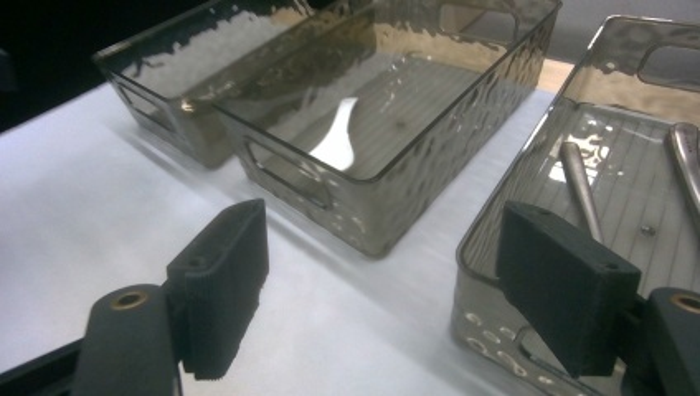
Check which of the spoon at (337, 134) and the utensil at (583, 188) is farther from the camera.
Answer:
the spoon
Check which of the spot at (189, 169) and the spot at (524, 367) is farther from the camera.
Answer:
the spot at (189, 169)
Check which of the spot at (208, 317) and the spot at (517, 254) is farther from the camera.
Answer:
the spot at (517, 254)
